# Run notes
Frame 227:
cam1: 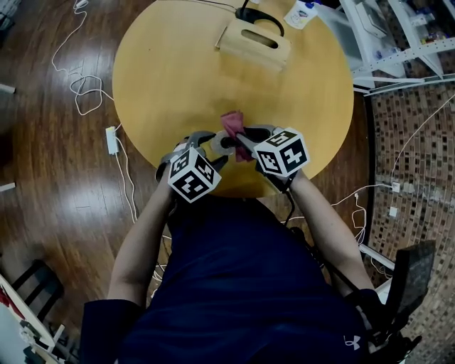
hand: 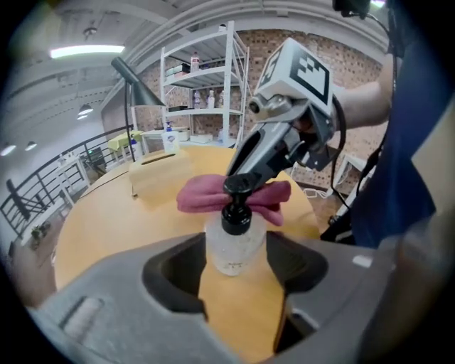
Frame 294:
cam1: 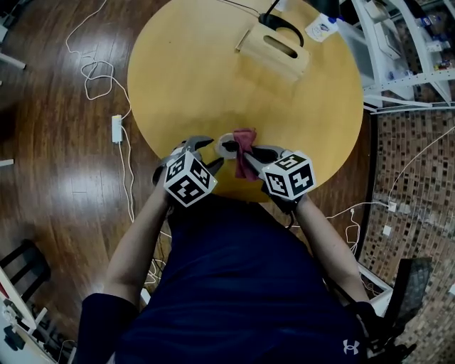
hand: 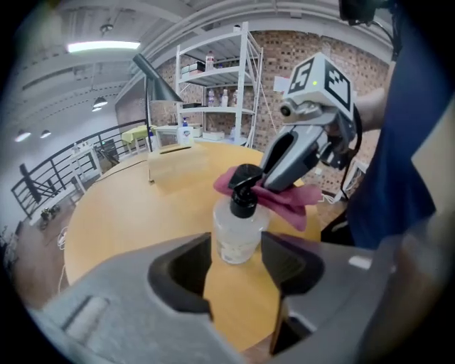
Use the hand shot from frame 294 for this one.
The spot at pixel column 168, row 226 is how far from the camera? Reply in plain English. Measured from the camera, the spot at pixel column 168, row 226 is 218 millimetres away.
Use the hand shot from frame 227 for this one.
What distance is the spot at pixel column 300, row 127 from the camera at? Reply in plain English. From the look of it, the spot at pixel column 300, row 127 is 103 millimetres from the camera.
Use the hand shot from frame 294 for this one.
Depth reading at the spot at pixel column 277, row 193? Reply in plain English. The spot at pixel column 277, row 193 has a depth from the camera of 140 millimetres.
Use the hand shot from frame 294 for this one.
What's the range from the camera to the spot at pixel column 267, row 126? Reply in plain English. The spot at pixel column 267, row 126 sits 1385 millimetres from the camera.
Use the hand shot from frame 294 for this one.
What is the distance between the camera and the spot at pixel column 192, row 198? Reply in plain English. Seen from the camera, the spot at pixel column 192, row 198 lies at a depth of 303 millimetres.
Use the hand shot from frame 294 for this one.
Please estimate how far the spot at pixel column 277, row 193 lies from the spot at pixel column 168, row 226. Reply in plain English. The estimated distance from the spot at pixel column 168, row 226 to the spot at pixel column 277, row 193 is 243 millimetres.
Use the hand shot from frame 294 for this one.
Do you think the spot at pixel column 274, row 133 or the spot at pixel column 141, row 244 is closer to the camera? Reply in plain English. In the depth comparison of the spot at pixel column 274, row 133 and the spot at pixel column 141, row 244, the closer one is the spot at pixel column 141, row 244.
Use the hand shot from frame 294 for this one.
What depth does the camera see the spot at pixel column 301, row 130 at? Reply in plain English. The spot at pixel column 301, row 130 lies at roughly 121 millimetres from the camera.
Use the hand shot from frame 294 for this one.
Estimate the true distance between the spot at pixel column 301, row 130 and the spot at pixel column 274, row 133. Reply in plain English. The spot at pixel column 274, row 133 lies at a distance from the spot at pixel column 301, row 130 of about 1495 millimetres.
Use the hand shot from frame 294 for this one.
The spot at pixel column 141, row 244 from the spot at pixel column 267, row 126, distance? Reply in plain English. The straight-line distance between the spot at pixel column 141, row 244 and the spot at pixel column 267, row 126 is 1674 millimetres.
